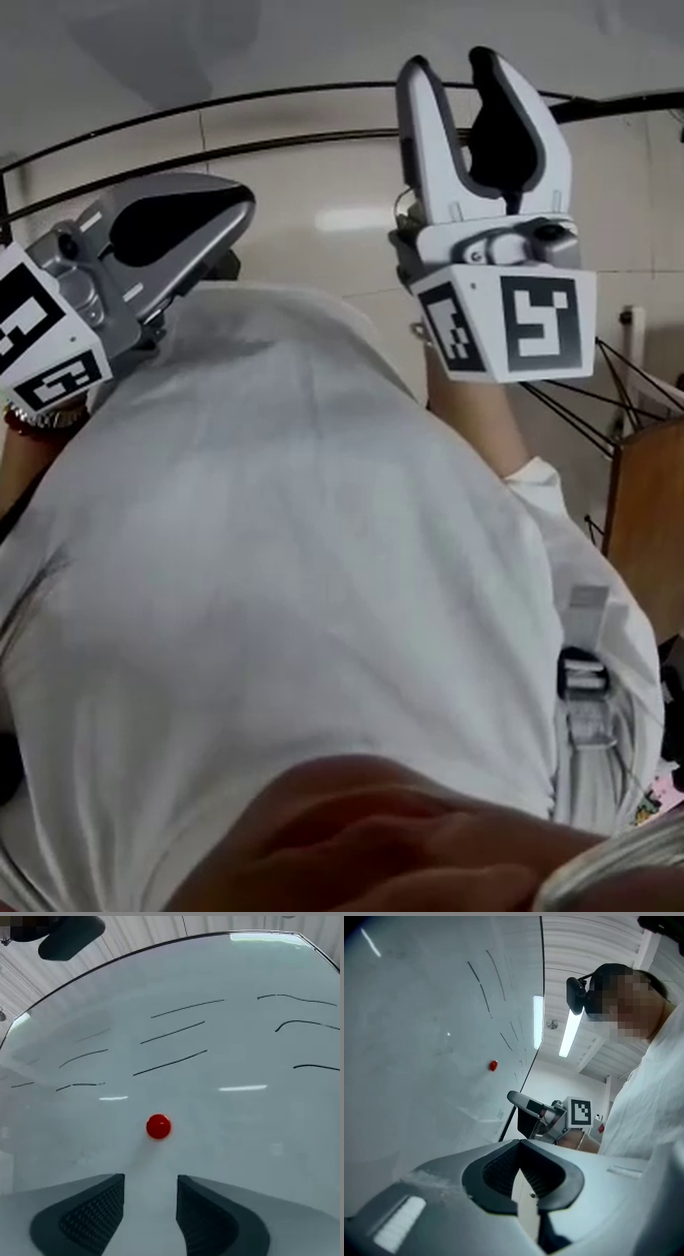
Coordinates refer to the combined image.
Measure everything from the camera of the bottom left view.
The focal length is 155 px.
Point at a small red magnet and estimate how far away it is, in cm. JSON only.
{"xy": [159, 1127], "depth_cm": 16.9}
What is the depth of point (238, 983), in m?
0.194
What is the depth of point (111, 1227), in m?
0.077
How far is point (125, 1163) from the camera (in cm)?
17.4
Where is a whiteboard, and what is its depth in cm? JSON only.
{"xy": [281, 1136], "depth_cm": 12.4}
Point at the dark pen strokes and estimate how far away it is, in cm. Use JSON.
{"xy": [172, 1063], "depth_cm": 19.2}
